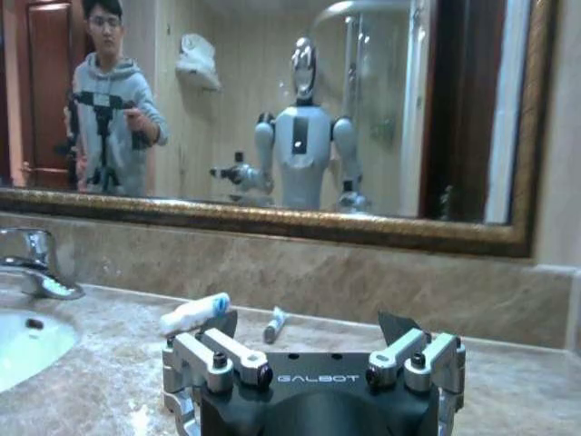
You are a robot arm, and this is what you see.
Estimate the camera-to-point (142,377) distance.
approx. 43.7 cm
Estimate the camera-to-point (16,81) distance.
approx. 215.3 cm
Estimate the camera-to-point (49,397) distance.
approx. 39.2 cm
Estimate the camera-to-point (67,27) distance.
approx. 214.3 cm
